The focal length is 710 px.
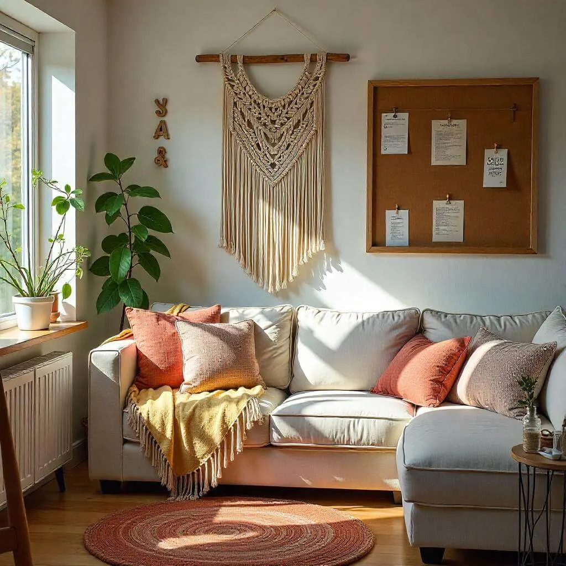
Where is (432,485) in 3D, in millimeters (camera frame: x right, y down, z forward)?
(550, 745, 2625)

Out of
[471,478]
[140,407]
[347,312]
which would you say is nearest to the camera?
[471,478]

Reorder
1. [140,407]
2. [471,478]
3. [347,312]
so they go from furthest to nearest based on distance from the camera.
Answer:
[347,312] → [140,407] → [471,478]

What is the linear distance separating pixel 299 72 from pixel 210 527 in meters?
2.53

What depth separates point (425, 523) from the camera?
265 cm

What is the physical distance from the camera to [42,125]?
3.85 metres

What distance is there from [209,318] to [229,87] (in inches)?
53.8

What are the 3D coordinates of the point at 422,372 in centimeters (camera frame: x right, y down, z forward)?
(66, 43, 339)

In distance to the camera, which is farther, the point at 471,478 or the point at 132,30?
the point at 132,30

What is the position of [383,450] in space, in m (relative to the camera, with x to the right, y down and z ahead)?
(0.46, 0.77, 3.26)

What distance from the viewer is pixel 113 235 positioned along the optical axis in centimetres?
416

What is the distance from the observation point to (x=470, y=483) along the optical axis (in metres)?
2.61

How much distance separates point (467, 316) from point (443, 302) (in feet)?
1.03

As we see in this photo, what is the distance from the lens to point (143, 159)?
4270 millimetres

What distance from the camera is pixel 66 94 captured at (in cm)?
383

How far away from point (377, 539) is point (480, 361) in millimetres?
936

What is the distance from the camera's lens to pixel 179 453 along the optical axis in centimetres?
329

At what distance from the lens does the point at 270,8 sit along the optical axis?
4117 mm

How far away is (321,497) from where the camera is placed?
11.2ft

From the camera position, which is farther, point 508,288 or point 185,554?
point 508,288

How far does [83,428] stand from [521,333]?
8.02 ft

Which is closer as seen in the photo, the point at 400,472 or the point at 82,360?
the point at 400,472

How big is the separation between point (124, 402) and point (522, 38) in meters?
2.89
